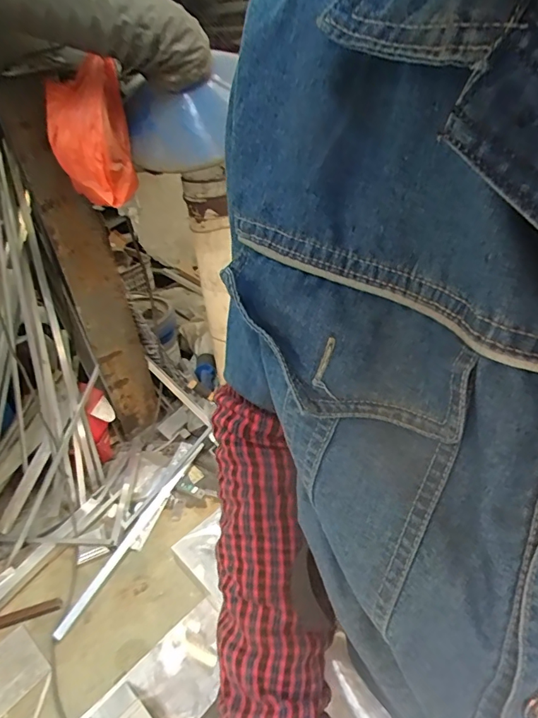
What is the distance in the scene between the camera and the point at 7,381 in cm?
162.0

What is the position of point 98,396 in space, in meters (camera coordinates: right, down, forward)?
(-0.598, 0.132, 1.648)

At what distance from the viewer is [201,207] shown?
54.23 inches

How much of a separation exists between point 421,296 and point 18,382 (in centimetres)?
174.3

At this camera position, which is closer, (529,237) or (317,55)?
(529,237)

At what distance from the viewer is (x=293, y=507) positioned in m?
0.381

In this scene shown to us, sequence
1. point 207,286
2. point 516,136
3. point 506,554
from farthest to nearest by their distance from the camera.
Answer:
point 207,286, point 506,554, point 516,136

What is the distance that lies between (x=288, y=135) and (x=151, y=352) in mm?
1584

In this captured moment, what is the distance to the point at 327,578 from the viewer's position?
0.922ft

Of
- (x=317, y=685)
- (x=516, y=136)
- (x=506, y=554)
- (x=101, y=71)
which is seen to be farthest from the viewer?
(x=101, y=71)

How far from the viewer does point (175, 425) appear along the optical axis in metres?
1.815

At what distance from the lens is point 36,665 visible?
1.245 meters

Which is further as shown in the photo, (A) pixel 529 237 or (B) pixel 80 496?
(B) pixel 80 496

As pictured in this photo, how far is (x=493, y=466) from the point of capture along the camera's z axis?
0.176m

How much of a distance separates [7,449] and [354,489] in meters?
1.713

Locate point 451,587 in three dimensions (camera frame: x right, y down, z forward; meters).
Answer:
(0.076, 0.095, 0.196)

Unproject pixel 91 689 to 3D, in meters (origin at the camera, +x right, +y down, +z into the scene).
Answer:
(-0.446, 0.833, 1.181)

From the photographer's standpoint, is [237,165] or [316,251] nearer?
[316,251]

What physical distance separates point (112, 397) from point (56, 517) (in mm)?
439

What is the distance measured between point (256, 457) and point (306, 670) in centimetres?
16.7

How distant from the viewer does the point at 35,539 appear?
151.1cm

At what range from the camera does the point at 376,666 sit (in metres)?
0.239

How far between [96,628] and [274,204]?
4.733ft
